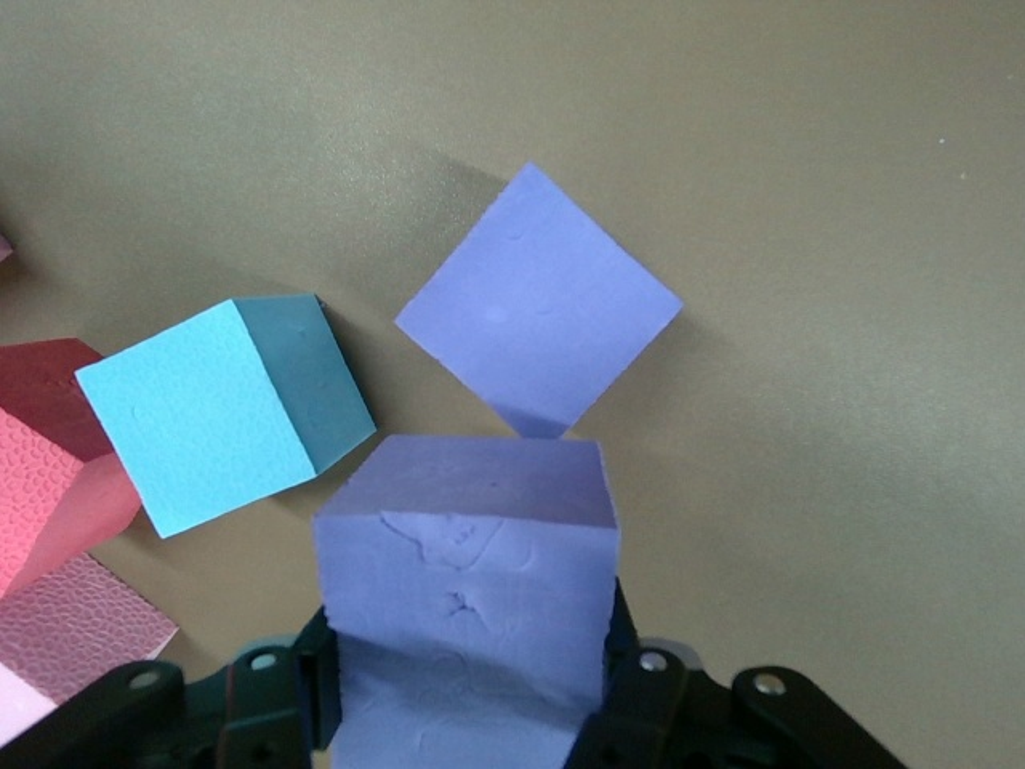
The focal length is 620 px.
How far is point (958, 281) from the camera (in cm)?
22.6
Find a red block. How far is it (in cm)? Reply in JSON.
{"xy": [69, 497], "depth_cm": 20.3}
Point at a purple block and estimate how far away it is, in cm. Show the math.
Pixel: (538, 311)
Edge pixels: (466, 384), (606, 234)
Size in pixels = sqrt((606 - 466)**2 + (384 - 234)**2) = 205 px
Physical size ~ 5.9 cm
Distance from the camera = focal length * physical size / size in pixels = 620 * 5.9 / 205 = 17.8 cm
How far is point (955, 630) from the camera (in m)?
0.25
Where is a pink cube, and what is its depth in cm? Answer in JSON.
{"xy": [76, 624], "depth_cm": 24.1}
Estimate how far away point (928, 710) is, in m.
0.26
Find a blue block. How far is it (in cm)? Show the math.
Pixel: (233, 407)
Edge pixels: (122, 458), (339, 356)
Size in pixels = sqrt((339 - 122)**2 + (458 - 356)**2) = 240 px
Physical size ~ 7.9 cm
Distance from the camera = focal length * physical size / size in pixels = 620 * 7.9 / 240 = 20.4 cm
